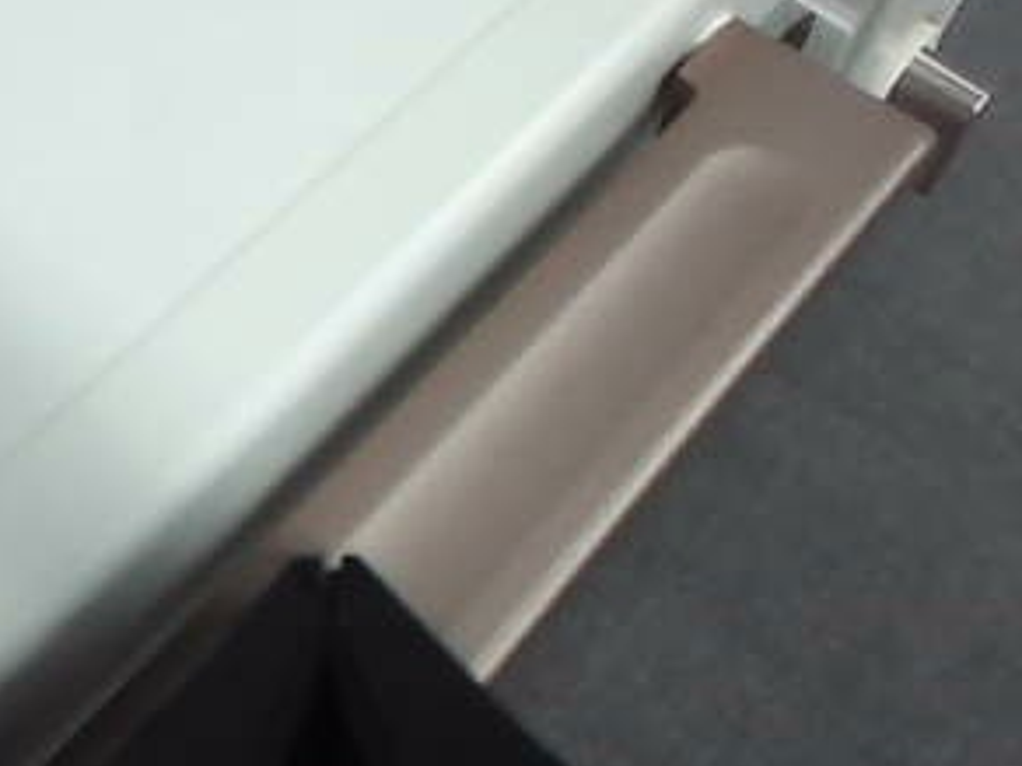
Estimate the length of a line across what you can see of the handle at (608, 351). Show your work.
Physical span ~ 2.3 cm
Opposite edges: (519, 275), (695, 424)
Span in the image = sqrt((695 - 519)**2 + (424 - 275)**2) = 231 px
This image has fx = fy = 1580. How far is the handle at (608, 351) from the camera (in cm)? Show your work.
Distance from the camera = focal length * physical span / span in the image = 1580 * 2.3 / 231 = 15.7 cm
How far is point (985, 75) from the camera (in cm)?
43.6
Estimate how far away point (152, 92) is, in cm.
15.4
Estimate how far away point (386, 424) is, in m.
0.153
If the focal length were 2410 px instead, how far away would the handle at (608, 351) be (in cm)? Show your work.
Distance from the camera = focal length * physical span / span in the image = 2410 * 2.3 / 231 = 24.0 cm
